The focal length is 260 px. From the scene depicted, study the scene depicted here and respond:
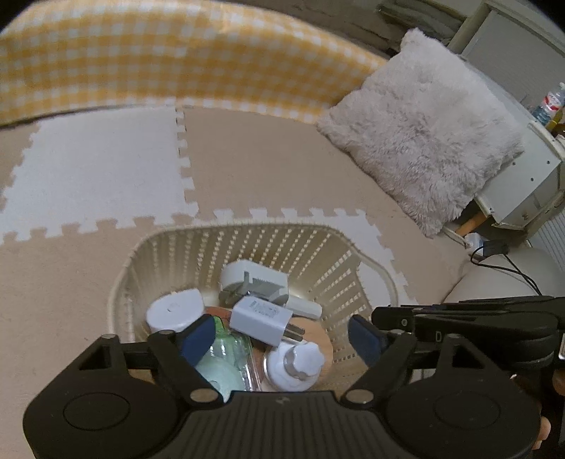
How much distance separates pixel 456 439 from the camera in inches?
1.46

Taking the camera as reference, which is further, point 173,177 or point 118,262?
point 173,177

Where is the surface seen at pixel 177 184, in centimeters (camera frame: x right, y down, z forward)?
(-13.7, -9.6, 31.9)

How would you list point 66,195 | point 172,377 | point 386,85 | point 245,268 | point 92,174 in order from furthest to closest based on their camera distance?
point 386,85
point 92,174
point 66,195
point 245,268
point 172,377

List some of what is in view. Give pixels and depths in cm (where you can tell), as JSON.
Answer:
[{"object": "black cable", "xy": [495, 248]}, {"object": "small white charger", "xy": [259, 318], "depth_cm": 20.8}, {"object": "larger white adapter", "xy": [254, 279], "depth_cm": 22.1}, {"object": "furry grey pillow", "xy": [420, 141], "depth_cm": 41.7}, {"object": "round white disc", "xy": [174, 311], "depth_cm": 20.1}, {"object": "cream slatted basket", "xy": [247, 226], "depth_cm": 19.9}]

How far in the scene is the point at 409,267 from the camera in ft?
1.334

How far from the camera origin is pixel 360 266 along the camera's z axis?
23.0 centimetres

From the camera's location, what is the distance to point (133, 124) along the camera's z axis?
35.5 cm

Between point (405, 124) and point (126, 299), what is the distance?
1.696ft

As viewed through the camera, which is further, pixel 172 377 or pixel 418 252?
pixel 418 252

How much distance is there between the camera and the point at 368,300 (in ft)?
0.722

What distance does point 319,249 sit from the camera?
249mm

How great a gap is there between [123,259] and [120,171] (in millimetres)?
143

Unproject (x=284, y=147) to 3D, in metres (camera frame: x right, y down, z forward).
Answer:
(0.004, -0.204, 0.461)

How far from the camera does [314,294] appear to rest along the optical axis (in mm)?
281

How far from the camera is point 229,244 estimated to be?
209 millimetres

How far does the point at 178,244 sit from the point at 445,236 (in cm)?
58.6

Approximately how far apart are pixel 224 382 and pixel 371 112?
52.6 centimetres
